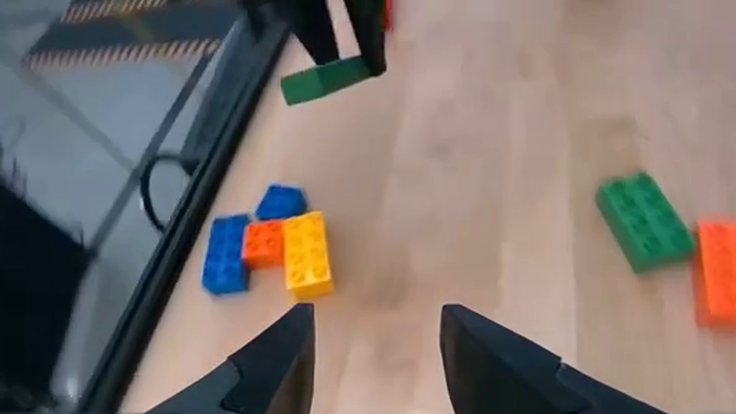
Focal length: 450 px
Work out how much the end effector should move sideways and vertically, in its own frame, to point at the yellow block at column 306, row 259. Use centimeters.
left 3.5 cm, down 6.2 cm
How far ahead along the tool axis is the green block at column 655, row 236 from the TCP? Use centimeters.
16.2 cm
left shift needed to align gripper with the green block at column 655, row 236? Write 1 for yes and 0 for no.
0
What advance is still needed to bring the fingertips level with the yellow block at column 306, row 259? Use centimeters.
21.0 cm
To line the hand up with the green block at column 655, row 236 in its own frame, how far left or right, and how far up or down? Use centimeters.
right 18.2 cm, down 2.8 cm
